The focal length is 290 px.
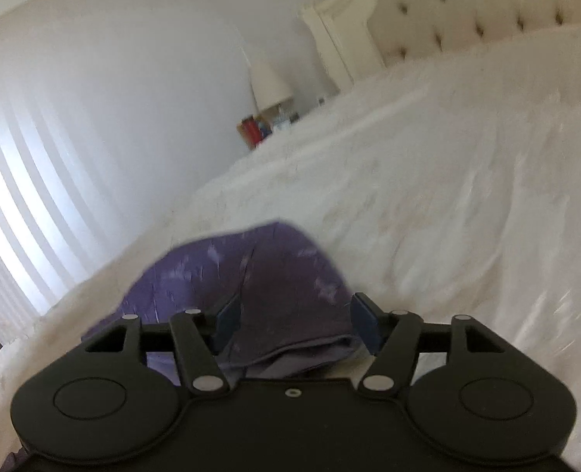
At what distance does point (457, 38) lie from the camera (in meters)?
0.643

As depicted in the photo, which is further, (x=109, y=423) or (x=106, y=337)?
(x=106, y=337)

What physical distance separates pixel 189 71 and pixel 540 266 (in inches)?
61.67

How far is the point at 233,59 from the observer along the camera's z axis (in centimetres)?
136.8

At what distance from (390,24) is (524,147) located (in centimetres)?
93.3

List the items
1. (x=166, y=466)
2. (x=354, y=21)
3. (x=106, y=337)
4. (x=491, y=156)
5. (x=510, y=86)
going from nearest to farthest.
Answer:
(x=166, y=466), (x=106, y=337), (x=491, y=156), (x=510, y=86), (x=354, y=21)

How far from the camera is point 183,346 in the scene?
0.071 metres

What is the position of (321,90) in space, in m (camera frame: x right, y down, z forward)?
(0.148, -0.713, 1.282)

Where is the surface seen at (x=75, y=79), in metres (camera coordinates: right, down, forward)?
(-1.003, -0.724, 0.901)

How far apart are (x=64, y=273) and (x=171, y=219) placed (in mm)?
902

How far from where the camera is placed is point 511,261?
119 millimetres

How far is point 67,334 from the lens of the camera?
0.312m

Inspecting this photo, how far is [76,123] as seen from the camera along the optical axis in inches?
37.44

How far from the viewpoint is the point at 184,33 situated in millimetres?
1186

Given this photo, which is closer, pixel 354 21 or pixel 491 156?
pixel 491 156

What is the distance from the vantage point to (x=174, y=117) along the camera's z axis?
48.48 inches

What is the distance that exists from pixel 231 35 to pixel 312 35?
55.4 cm
